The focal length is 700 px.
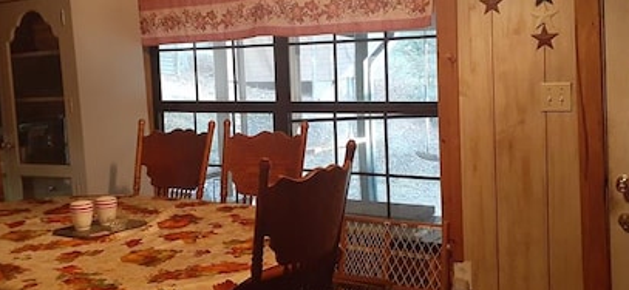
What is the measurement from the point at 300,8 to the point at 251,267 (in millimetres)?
1482

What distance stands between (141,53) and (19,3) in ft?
2.07

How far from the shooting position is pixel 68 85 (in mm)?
3215

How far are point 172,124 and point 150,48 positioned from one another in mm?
415

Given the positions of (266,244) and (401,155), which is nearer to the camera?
(266,244)

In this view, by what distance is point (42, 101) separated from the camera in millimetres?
3399

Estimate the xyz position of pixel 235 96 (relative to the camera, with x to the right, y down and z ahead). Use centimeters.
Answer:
(-39, -24, 343)

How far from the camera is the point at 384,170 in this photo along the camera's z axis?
3.09 metres

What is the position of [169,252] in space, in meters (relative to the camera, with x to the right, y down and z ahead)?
(-0.40, 0.30, 1.91)

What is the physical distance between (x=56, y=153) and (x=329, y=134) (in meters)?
1.37

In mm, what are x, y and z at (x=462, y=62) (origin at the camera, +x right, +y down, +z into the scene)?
(546, -306, 2600)

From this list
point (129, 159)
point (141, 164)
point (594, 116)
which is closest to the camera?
point (594, 116)

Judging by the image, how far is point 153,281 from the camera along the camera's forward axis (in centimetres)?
166

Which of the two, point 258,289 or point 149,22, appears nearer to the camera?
point 258,289

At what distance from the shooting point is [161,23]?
3.33m

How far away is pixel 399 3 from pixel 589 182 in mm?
936

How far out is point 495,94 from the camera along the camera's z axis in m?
2.55

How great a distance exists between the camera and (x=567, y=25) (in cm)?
239

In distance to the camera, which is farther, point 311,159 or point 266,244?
point 311,159

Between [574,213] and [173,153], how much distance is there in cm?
154

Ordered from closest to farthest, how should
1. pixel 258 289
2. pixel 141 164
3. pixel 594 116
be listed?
pixel 258 289 → pixel 594 116 → pixel 141 164

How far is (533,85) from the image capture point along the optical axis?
2.47 meters

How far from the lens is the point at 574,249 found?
8.12 ft
